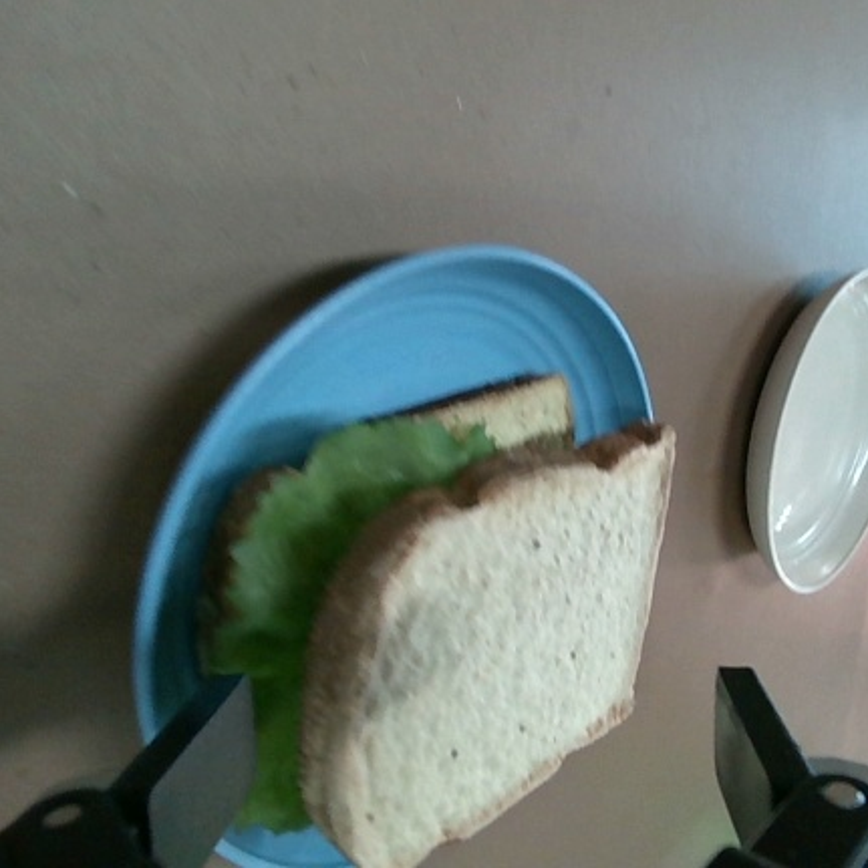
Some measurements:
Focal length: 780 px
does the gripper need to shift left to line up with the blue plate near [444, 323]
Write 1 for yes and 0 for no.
1
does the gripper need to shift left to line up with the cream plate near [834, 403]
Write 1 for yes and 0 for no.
0
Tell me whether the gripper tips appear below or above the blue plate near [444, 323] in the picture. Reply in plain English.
In the picture, the gripper tips are below the blue plate near [444, 323].
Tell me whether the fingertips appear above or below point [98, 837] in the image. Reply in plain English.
In the image, the fingertips are above point [98, 837].
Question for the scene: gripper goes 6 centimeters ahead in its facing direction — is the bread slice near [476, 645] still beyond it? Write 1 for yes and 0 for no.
0
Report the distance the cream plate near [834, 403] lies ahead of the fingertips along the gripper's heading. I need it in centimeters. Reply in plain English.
Ignoring sideways offset, the cream plate near [834, 403] is ahead of the fingertips along the tool axis by 33.5 centimeters.
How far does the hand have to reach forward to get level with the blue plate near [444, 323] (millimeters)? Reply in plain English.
The gripper's remaining advance to be level with the blue plate near [444, 323] is 86 millimeters.
